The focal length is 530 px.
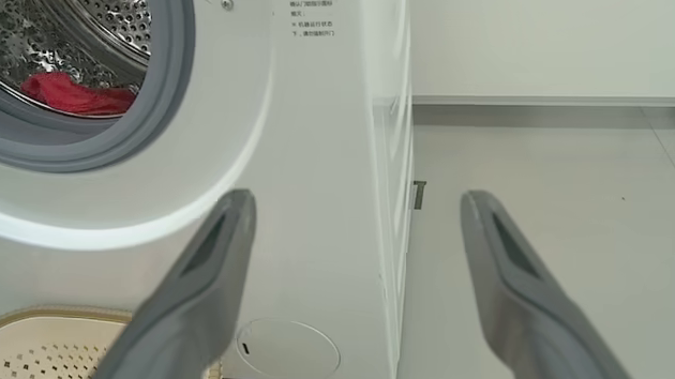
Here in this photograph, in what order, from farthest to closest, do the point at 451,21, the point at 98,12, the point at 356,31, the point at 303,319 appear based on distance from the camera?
the point at 451,21 → the point at 98,12 → the point at 303,319 → the point at 356,31

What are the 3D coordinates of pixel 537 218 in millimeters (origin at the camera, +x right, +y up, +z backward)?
(263, -40, -701)

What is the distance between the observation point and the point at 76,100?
435 millimetres

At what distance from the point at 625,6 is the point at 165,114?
704mm

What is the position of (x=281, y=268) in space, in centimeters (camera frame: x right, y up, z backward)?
(-4.4, -6.0, -39.8)

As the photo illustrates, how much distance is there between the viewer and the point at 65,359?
18.90 inches

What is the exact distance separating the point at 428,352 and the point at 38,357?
372 millimetres

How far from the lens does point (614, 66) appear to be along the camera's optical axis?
2.664 ft

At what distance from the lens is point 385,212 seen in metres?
0.392

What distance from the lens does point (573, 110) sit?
928 mm

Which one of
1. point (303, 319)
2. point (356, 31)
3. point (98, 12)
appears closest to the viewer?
point (356, 31)

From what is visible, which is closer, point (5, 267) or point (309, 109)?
point (309, 109)

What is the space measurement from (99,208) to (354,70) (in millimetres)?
237

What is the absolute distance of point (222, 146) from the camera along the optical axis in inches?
14.08

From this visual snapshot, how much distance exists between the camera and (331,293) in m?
0.409

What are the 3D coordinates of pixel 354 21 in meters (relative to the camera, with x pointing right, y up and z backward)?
(0.008, 0.090, -0.285)

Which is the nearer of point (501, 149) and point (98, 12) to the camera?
point (98, 12)

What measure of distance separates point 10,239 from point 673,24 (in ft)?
2.866

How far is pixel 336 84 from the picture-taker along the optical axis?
30.6 cm

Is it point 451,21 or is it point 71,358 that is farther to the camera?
point 451,21

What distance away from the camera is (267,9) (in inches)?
11.80

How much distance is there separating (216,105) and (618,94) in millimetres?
720

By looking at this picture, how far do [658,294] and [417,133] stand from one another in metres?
0.456
